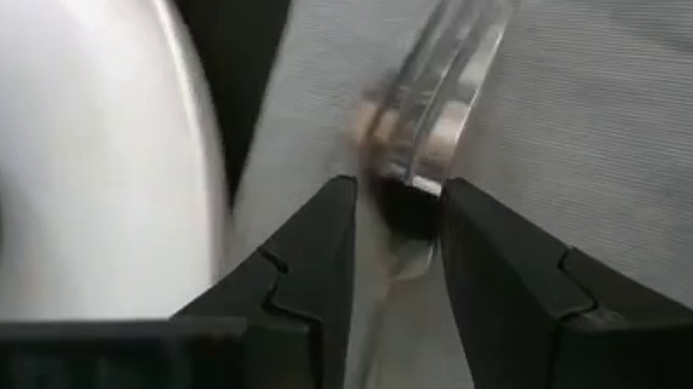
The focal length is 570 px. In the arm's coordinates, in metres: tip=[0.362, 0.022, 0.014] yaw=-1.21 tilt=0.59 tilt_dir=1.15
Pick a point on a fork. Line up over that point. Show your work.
Fork: pixel (436, 99)
Where the gripper would land: (420, 206)
Error right in the picture ~ 0.003 m
Error up in the picture ~ 0.021 m
Picture right, in the arm's axes = (cos(yaw), sin(yaw)) = (cos(-1.21), sin(-1.21)) = (0.353, -0.936)
Picture up, in the arm's axes = (-sin(yaw), cos(yaw)) = (0.936, 0.353)
Move = error right * picture right + error up * picture up = 0.003 * (0.353, -0.936) + 0.021 * (0.936, 0.353) = (0.021, 0.005) m
Target = tip + move = (0.362, 0.022) + (0.021, 0.005) = (0.383, 0.027) m
Length of the move = sqrt(0.021**2 + 0.005**2) = 0.022 m
Lined up already (within 0.02 m)? 0.022 >= 0.02, so no
